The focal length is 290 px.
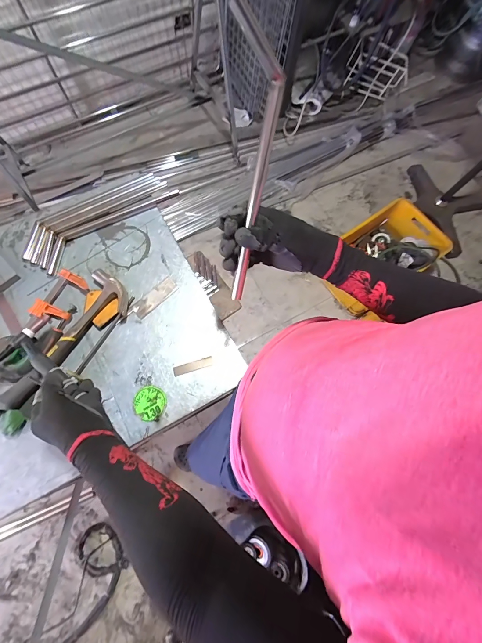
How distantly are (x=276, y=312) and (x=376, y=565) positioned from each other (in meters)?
1.404

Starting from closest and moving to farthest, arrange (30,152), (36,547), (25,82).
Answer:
(36,547), (25,82), (30,152)

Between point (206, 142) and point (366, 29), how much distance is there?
3.601 feet

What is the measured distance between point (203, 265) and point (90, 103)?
1655 millimetres

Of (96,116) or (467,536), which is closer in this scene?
(467,536)

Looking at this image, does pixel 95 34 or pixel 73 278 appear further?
pixel 95 34

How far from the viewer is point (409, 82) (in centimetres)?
203.8

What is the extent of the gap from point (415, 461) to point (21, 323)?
28.48 inches

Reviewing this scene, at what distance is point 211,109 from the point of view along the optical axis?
191.5cm

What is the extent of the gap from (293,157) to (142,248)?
5.277ft

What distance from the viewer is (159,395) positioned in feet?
1.953

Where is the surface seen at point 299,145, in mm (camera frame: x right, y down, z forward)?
(397, -1223, 1953)

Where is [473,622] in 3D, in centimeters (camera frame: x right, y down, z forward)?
(10.7, 13.9, 14.9)

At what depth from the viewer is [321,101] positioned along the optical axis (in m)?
1.897

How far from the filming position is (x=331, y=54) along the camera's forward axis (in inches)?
67.71

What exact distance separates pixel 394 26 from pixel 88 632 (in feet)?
10.948

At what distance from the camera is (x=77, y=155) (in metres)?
1.697

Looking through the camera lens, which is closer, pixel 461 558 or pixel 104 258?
pixel 461 558

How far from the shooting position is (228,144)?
1.864 metres

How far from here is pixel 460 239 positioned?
1.820 m

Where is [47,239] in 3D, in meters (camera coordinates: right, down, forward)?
(-0.459, -0.196, 0.653)

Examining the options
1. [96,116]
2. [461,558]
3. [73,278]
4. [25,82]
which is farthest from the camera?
[96,116]

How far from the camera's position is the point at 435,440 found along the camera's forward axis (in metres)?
0.202
